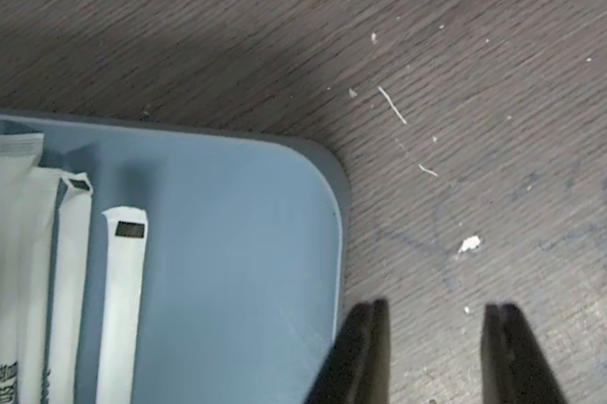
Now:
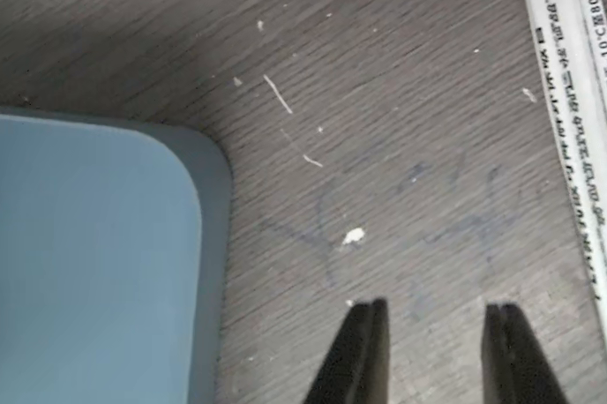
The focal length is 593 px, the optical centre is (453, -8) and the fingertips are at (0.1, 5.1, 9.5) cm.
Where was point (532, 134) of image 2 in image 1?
out of view
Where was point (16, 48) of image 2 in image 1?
[136, 64]
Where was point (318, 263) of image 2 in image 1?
[435, 271]
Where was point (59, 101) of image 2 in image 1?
[178, 115]
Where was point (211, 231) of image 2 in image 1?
[343, 239]
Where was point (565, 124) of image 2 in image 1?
out of view
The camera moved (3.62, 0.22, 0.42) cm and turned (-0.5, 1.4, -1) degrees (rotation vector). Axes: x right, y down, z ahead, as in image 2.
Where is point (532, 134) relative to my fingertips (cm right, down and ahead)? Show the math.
Same point in image 1: out of view, so can't triangulate
Estimated depth ≈ 21.5 cm
Right of the camera ≈ 2.9 cm
Down from the camera ≈ 4.8 cm
Offset = (right, down, depth) - fingertips = (2.9, 4.8, 21.5) - (0.1, 5.1, 9.5) = (2.8, -0.3, 12.0) cm
Between the fingers? no
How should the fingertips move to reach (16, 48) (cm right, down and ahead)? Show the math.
Same point in image 1: (136, 64)
Lens distortion: small
Corrected for the turn = (136, 64) rotated by (0.5, -1.4, 1) degrees = (116, 54)
Shift in x = 116 - 16 = 100 px
Pixels from centre = 116 - 453 = -337 px
Depth = (focal length · move right - pixels from centre · move ahead) / shift = (593 · 3.62 - (-337) · 0.42) / 100 = (2146.66 - (-141.54)) / 100 = 2288.2 / 100 = 22.9 cm
Right of the camera ≈ -16.9 cm
Down from the camera ≈ 2.0 cm
Offset = (right, down, depth) - fingertips = (-16.9, 2.0, 22.9) - (0.1, 5.1, 9.5) = (-17.0, -3.1, 13.4) cm
Between the fingers? no
